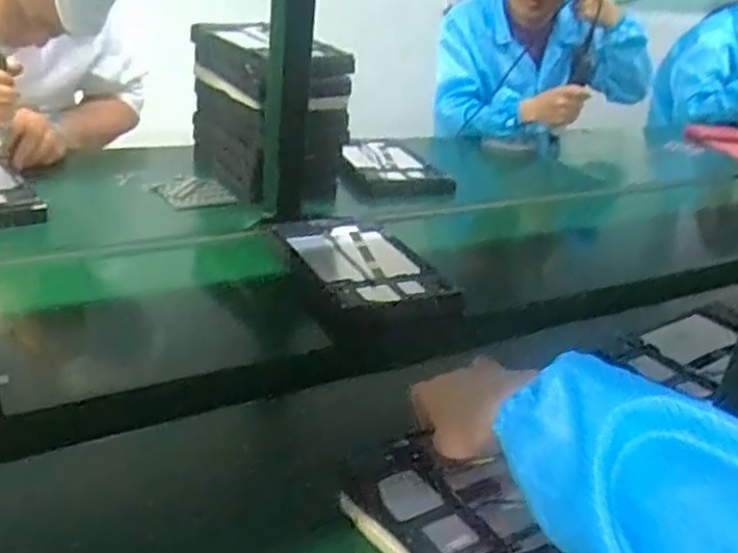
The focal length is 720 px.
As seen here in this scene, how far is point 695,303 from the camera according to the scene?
2.582ft

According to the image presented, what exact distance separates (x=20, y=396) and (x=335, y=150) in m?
0.63

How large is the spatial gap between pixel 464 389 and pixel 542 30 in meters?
1.20

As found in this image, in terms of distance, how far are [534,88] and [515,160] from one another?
233 mm

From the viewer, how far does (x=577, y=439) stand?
0.40 m

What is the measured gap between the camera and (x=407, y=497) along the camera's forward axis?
52.1 cm

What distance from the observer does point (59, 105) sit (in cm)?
129.2

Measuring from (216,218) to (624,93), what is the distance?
1038 millimetres

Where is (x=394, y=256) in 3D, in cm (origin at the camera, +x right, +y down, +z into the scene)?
(3.2, -2.5, 90.3)

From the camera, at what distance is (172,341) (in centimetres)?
130.0

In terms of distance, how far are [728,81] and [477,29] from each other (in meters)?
0.89

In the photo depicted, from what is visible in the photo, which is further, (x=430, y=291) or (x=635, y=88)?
(x=635, y=88)

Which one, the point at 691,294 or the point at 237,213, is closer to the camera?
the point at 691,294

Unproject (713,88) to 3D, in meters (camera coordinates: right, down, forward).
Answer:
(0.966, -0.526, 2.018)

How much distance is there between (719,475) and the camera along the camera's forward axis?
35.9 centimetres

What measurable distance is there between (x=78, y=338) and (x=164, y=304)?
0.517 feet

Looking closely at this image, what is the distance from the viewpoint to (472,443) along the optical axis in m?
0.52

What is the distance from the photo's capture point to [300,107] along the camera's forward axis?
932 millimetres

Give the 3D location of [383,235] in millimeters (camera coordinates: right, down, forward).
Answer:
(19, -55, 957)

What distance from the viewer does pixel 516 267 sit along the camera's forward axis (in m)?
1.54

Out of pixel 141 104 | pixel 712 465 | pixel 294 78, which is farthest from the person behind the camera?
pixel 141 104

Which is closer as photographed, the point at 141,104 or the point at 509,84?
the point at 141,104

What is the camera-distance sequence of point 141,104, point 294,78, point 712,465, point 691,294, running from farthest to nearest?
point 141,104, point 294,78, point 691,294, point 712,465
